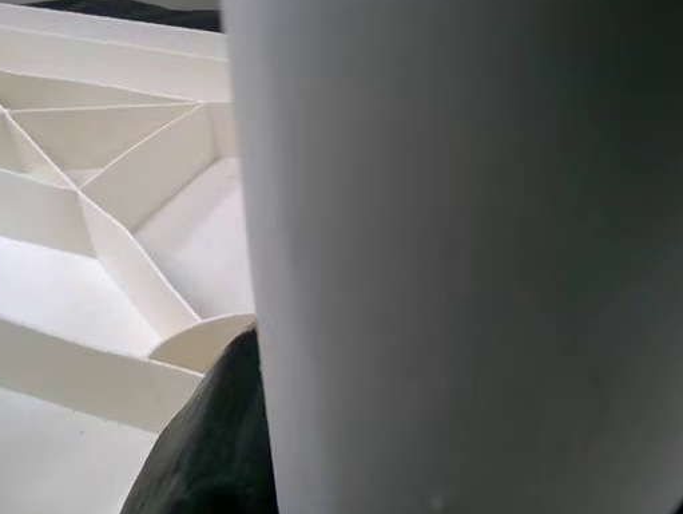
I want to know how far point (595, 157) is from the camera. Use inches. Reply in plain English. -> Around 1.7 inches.
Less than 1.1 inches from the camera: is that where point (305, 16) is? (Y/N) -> N.
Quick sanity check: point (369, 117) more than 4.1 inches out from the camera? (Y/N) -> N.
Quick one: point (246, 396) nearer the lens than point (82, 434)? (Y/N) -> Y.
